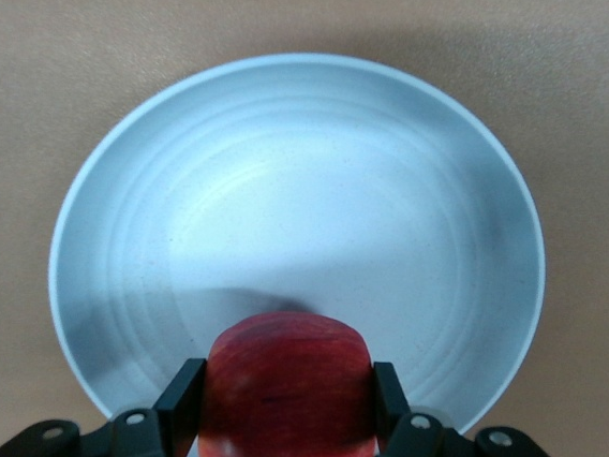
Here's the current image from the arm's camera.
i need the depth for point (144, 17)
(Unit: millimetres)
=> 156
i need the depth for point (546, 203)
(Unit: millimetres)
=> 186
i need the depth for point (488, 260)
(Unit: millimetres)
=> 178
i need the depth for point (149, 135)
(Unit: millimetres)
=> 155
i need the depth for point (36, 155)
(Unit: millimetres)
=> 171
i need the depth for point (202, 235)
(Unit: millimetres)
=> 178
